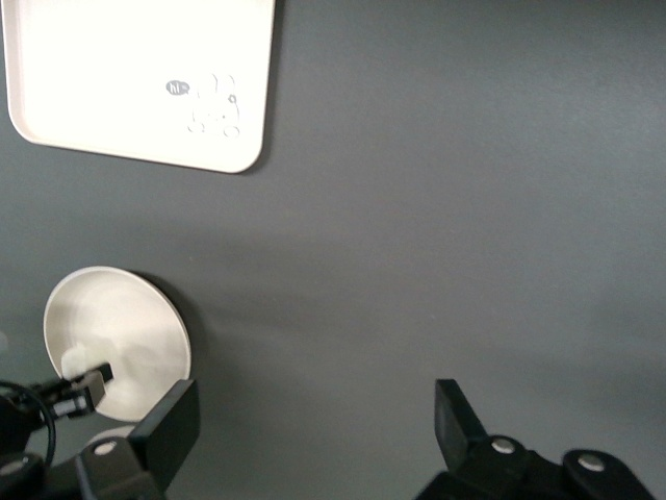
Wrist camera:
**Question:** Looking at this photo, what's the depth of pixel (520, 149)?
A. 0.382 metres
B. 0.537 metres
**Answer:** A

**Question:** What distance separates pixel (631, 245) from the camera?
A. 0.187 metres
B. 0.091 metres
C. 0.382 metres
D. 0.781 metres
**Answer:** C

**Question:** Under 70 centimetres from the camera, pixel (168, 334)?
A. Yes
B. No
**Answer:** A

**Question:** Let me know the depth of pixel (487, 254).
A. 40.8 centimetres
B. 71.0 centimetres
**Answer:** A

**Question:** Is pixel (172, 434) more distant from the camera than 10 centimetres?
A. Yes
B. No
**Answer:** A

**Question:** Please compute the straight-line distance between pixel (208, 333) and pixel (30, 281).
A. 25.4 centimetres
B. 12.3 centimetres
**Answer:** A

